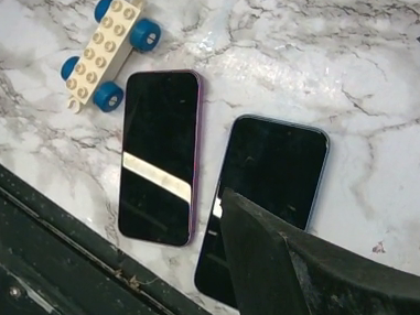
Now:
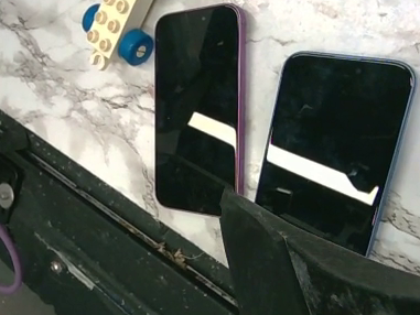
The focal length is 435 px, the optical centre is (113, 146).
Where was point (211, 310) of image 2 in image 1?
out of view
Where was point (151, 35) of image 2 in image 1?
[122, 88]
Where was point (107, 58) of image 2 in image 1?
[83, 104]
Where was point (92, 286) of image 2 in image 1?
[50, 310]
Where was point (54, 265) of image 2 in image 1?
[13, 291]
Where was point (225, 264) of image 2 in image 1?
[178, 288]
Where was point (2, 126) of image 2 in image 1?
out of view
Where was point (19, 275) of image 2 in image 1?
out of view
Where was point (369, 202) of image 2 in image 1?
hidden
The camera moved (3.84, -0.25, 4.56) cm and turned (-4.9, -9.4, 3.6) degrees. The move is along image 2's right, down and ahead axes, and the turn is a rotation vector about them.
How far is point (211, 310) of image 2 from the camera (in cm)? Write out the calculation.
Same point in image 1: out of view, so can't triangulate
Depth by eye ~ 32.1 cm
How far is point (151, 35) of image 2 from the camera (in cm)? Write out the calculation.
Same point in image 1: (122, 88)
Lens distortion: small
Without the rotation = (122, 88) rotated by (4.9, 9.4, -3.6) degrees = (190, 45)
Disparity in x = 190 - 151 = 39 px
Pixels from centre = 190 - 113 = 77 px
Depth = (focal length * move right - pixels from centre * move ahead) / disparity = (435 * 3.84 - 77 * 4.56) / 39 = (1670.4 - 351.12) / 39 = 1319.28 / 39 = 33.8 cm
